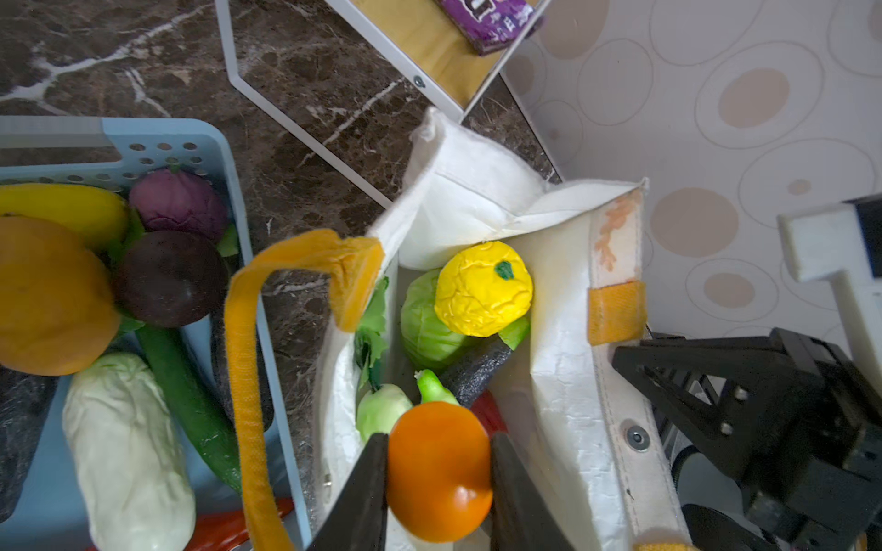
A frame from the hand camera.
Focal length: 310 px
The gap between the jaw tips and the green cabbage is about 170 mm.
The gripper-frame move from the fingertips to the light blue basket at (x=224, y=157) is 149 mm to the left, 60 mm up and 173 mm forward.
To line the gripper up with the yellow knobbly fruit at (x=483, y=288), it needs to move 34 mm to the right.
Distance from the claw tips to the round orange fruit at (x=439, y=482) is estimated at 16 mm.
